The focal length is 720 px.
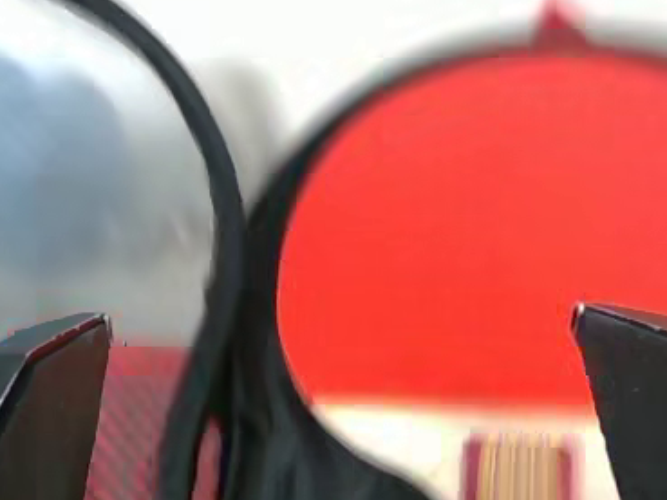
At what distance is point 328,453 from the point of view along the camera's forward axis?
0.193 metres

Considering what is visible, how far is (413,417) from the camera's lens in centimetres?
19.4

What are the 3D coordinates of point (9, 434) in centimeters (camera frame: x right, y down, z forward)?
(-3.1, 1.8, 6.6)

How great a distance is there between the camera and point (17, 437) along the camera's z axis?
67mm

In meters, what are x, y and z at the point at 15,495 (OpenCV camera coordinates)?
(-0.031, 0.024, 0.066)

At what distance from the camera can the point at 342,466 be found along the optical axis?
19.1 centimetres

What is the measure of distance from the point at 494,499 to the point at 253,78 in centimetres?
19.1

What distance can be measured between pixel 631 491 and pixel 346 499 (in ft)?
0.347

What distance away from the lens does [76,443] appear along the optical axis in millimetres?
86

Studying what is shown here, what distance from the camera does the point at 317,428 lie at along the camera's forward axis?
7.79 inches

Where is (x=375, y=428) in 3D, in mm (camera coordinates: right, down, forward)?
(11, 49, 195)

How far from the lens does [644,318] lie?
9.4 centimetres

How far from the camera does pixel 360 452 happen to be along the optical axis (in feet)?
0.631

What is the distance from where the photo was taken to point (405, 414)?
0.195 metres
